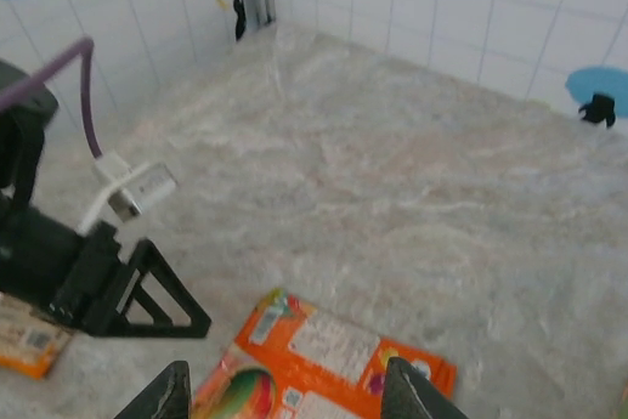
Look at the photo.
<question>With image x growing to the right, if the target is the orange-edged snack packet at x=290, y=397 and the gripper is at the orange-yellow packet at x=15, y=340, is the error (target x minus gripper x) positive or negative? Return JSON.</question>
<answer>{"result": "positive"}</answer>
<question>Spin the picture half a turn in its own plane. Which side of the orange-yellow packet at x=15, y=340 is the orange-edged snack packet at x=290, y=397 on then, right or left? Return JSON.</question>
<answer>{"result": "left"}</answer>
